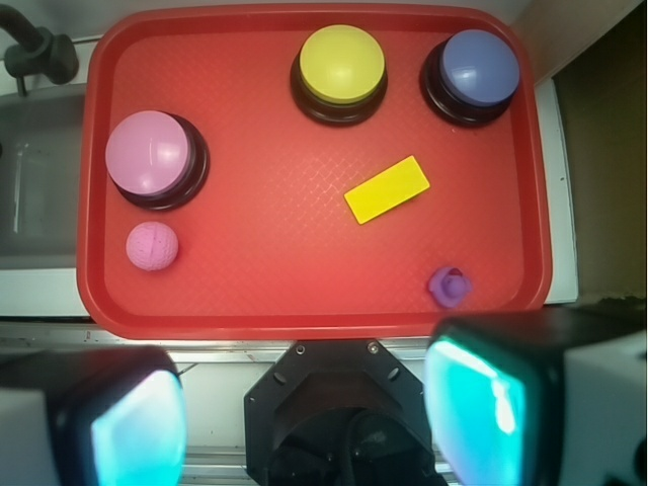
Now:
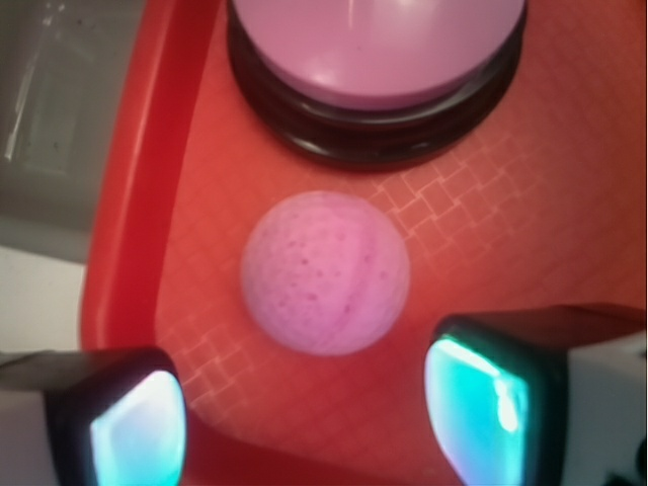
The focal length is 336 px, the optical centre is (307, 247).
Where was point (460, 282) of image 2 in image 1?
[209, 241]
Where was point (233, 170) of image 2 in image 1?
[122, 222]
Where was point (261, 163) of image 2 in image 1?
[132, 217]
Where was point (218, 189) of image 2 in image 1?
[118, 230]
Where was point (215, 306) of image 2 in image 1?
[127, 272]
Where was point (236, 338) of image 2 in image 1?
[137, 282]
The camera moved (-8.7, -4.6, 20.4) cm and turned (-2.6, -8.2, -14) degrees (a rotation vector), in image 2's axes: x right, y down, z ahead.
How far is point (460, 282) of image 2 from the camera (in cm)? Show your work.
Match in image 1: (209, 241)
Lens distortion: small
Without the rotation = (209, 241) rotated by (2.6, 8.2, 14) degrees = (265, 209)
Disparity in x = 265 - 460 = -195 px
Pixels from centre = 265 - 307 = -42 px
Depth = (focal length * move right - pixels from centre * move ahead) / disparity = (336 * (-8.7) - (-42) * 20.4) / (-195) = (-2923.2 - (-856.8)) / (-195) = -2066.4 / (-195) = 10.6 cm
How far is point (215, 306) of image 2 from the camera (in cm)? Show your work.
Match in image 1: (127, 272)
Lens distortion: small
Without the rotation = (127, 272) rotated by (2.6, 8.2, 14) degrees = (186, 220)
Disparity in y = 220 - 306 = -86 px
Pixels from centre = 220 - 247 = -27 px
Depth = (focal length * move down - pixels from centre * move ahead) / disparity = (336 * (-4.6) - (-27) * 20.4) / (-86) = (-1545.6 - (-550.8)) / (-86) = -994.8 / (-86) = 11.6 cm
